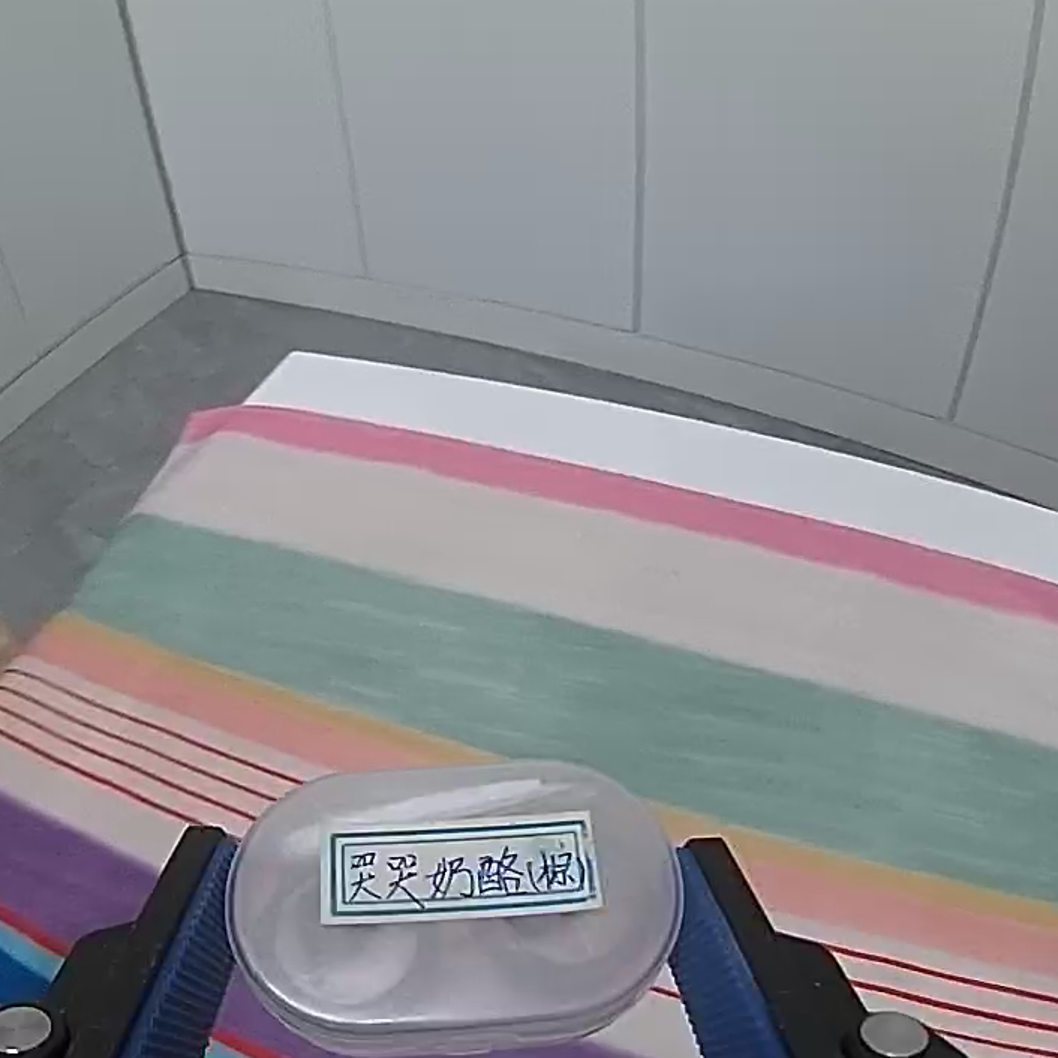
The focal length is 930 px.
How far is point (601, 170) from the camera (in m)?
1.125
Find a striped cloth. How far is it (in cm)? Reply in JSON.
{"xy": [319, 594], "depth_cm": 48.2}
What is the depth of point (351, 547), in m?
0.504
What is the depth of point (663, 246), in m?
1.165
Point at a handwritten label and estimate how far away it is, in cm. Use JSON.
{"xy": [453, 871], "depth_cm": 11.0}
